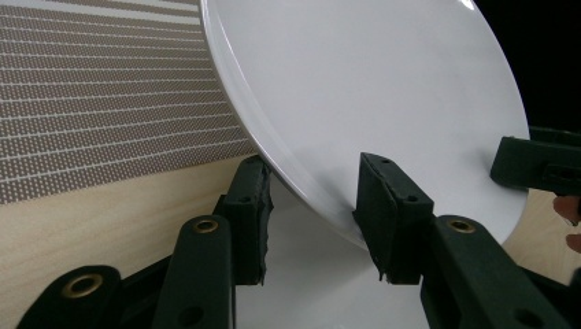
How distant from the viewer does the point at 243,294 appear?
14.8cm

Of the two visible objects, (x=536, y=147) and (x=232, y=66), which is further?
(x=536, y=147)

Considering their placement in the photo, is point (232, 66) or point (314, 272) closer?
point (232, 66)

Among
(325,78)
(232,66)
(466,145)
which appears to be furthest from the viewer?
(466,145)

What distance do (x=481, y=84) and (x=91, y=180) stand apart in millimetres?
237

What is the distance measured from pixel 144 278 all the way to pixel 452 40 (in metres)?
0.22

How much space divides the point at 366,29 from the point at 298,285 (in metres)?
0.15

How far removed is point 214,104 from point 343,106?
0.12 meters

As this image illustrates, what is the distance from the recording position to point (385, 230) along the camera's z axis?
7.5cm

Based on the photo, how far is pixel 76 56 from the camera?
0.644 feet

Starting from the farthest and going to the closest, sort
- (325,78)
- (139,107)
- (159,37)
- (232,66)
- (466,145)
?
(159,37) → (139,107) → (466,145) → (325,78) → (232,66)

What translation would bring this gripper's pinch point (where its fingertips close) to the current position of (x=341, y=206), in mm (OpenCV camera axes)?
(8, 7, -12)

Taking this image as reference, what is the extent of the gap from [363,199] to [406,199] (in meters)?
0.02

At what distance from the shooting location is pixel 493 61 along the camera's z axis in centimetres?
19.4

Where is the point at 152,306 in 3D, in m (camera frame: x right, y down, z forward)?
(-0.029, 0.030, 0.063)

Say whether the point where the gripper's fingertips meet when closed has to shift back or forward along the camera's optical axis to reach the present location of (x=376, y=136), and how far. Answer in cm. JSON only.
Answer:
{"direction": "forward", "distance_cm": 2.8}

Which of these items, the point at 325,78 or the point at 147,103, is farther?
the point at 147,103

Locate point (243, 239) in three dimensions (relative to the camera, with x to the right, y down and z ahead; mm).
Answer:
(-12, 18, 74)

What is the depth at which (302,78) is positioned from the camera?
0.402 ft

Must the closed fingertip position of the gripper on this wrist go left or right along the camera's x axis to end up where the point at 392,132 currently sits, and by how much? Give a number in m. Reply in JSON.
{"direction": "right", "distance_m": 0.042}

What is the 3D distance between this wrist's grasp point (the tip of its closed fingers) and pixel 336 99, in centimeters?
4.3

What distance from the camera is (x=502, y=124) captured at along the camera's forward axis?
7.15 inches

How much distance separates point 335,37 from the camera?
0.486ft

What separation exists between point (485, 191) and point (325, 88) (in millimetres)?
103

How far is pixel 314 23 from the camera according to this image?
13.9cm

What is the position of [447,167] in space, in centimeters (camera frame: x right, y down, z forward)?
(8.4, 0.2, 15.9)

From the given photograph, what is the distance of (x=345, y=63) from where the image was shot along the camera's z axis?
149 millimetres
